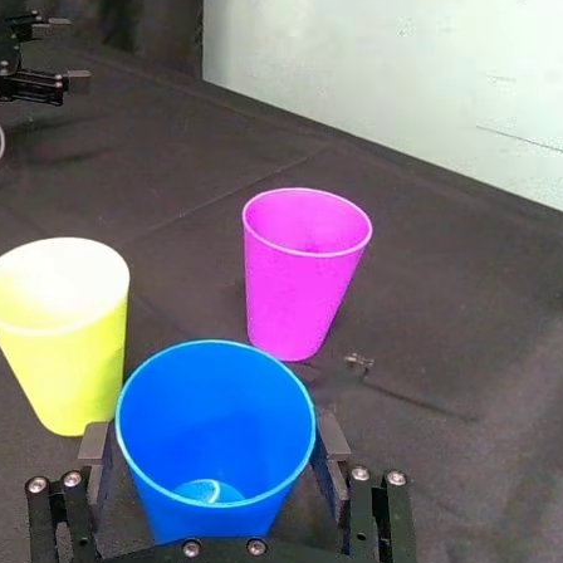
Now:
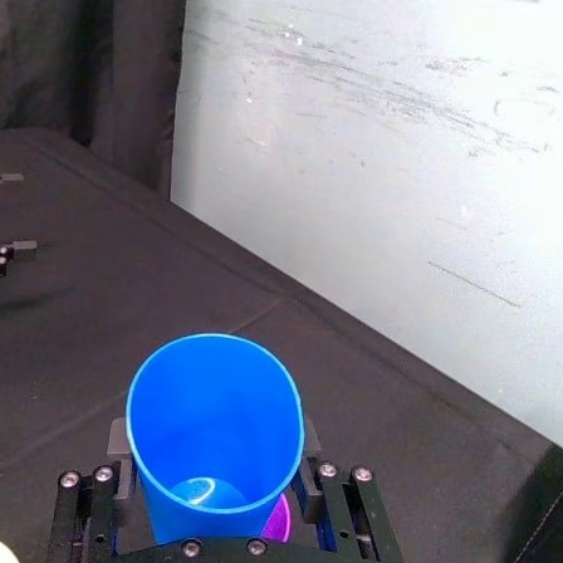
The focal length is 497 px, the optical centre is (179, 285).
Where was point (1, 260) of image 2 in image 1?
[58, 85]
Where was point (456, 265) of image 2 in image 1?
[505, 124]
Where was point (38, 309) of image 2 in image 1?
[91, 160]
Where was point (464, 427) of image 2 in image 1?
[526, 227]
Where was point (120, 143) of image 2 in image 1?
[149, 51]
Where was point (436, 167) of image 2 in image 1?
[482, 19]
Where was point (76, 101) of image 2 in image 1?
[103, 6]
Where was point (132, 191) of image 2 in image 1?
[168, 76]
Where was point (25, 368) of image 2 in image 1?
[86, 200]
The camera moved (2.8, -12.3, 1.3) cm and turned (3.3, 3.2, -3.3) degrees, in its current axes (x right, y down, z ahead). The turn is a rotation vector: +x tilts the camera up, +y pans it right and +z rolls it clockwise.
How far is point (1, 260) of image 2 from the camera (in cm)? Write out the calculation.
Match in image 1: (58, 85)
Lens distortion: small
With the camera's turn undone = (58, 85) rotated by (-3.3, -3.2, 3.3) degrees = (42, 108)
Disparity in y = 108 - 260 = -152 px
Pixels from centre = 108 - 285 = -177 px
Depth = (focal length * move down - pixels from centre * move ahead) / disparity = (497 * (-12.3) - (-177) * 1.3) / (-152) = (-6113.1 - (-230.1)) / (-152) = -5883 / (-152) = 38.7 cm
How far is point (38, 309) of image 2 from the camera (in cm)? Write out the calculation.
Match in image 1: (91, 160)
Lens distortion: small
With the camera's turn undone = (91, 160) rotated by (-3.3, -3.2, 3.3) degrees = (70, 183)
Disparity in y = 183 - 309 = -126 px
Pixels from centre = 183 - 285 = -102 px
Depth = (focal length * move down - pixels from centre * move ahead) / disparity = (497 * (-12.3) - (-102) * 1.3) / (-126) = (-6113.1 - (-132.6)) / (-126) = -5980.5 / (-126) = 47.5 cm
